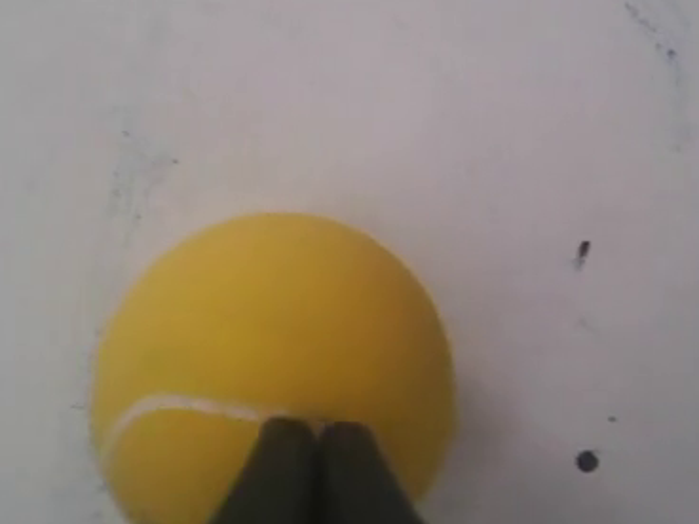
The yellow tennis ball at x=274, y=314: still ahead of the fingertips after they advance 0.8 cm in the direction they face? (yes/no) yes
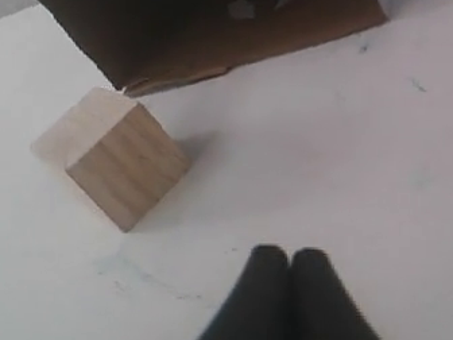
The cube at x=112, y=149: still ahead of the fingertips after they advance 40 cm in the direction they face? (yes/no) no
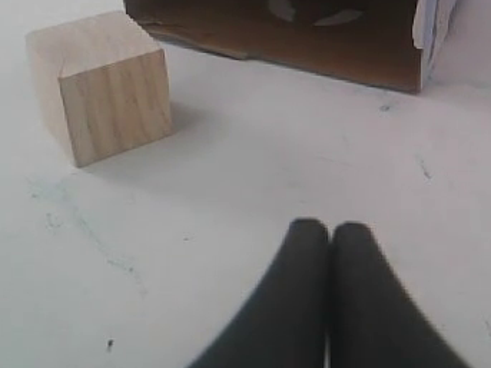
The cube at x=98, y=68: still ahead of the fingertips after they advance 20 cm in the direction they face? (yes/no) yes
